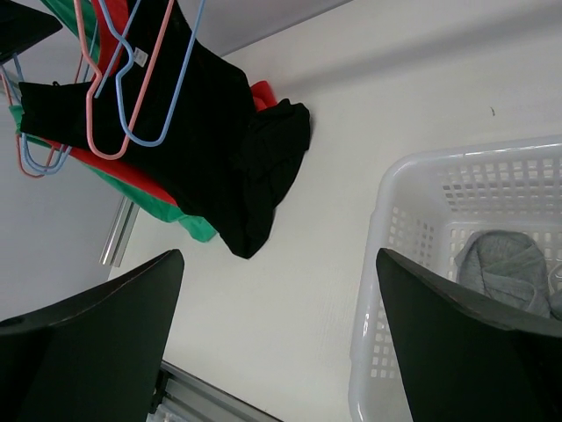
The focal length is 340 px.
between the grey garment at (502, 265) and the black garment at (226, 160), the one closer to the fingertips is the grey garment.
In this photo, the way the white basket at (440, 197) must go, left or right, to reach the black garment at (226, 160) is left.
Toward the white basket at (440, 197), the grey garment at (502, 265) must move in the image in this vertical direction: up.
